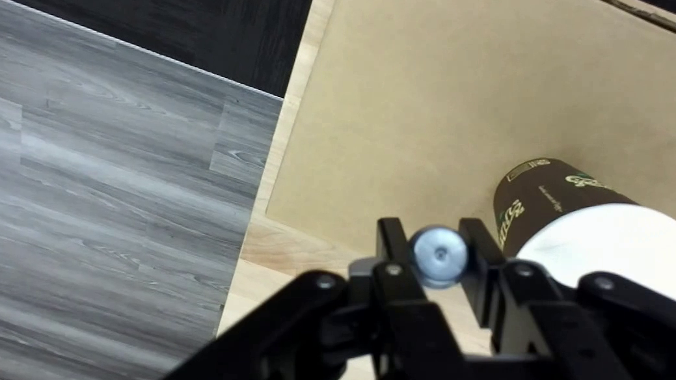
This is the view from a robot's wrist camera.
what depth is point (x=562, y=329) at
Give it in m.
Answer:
0.09 m
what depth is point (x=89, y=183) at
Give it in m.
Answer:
1.42 m
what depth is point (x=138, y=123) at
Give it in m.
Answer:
1.33 m
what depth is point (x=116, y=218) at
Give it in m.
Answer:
1.46 m
